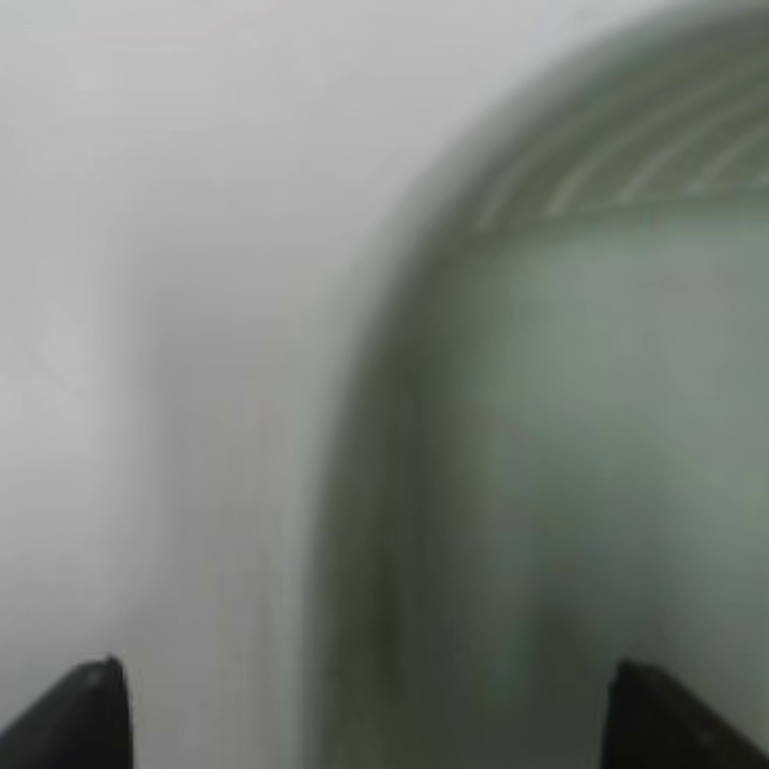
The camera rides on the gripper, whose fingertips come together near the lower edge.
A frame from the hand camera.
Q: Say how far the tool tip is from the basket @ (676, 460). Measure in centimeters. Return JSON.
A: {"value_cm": 6.4}
